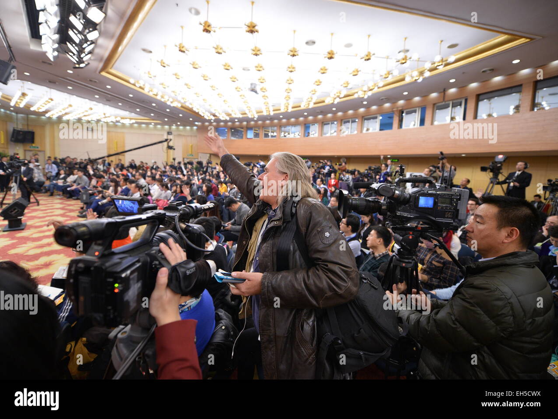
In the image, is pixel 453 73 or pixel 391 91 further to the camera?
pixel 391 91

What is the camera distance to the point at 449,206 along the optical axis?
1.68 meters

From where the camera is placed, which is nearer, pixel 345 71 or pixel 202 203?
pixel 202 203

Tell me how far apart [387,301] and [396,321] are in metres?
0.09

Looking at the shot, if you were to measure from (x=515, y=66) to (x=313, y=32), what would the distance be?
5.93m

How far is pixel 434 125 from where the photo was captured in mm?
9935

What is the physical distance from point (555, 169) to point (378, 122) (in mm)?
6855

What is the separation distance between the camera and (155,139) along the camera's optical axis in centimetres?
2219

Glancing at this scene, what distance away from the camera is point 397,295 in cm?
152

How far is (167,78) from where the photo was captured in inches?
405

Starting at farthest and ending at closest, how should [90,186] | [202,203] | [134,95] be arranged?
[134,95], [90,186], [202,203]

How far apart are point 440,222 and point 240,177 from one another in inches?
53.6

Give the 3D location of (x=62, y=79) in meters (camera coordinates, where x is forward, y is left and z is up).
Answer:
(9.50, 8.40, 5.04)

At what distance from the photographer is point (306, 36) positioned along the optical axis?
6.52m

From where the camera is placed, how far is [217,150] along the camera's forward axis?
183 centimetres

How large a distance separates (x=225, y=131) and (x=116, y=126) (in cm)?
951

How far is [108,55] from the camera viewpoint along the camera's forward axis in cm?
725

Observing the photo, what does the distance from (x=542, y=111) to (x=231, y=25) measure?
905 cm

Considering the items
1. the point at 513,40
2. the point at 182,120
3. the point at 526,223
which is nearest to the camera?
the point at 526,223

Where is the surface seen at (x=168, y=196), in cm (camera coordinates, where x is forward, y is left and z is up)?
(629, 284, 32)

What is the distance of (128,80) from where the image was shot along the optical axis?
10153mm

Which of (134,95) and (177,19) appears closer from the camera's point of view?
(177,19)

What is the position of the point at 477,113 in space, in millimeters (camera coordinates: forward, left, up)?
(9004, -7205, 3484)
